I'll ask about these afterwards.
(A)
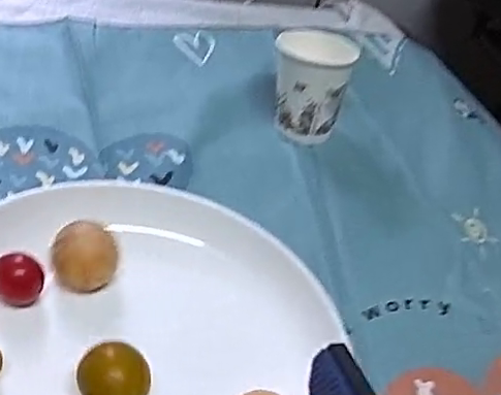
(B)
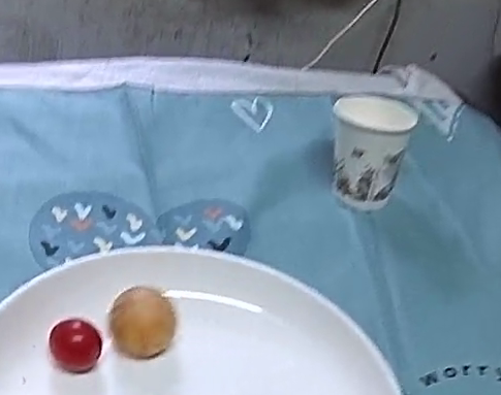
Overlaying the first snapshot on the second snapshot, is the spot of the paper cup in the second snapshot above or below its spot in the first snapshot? below
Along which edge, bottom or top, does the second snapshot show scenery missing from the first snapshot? top
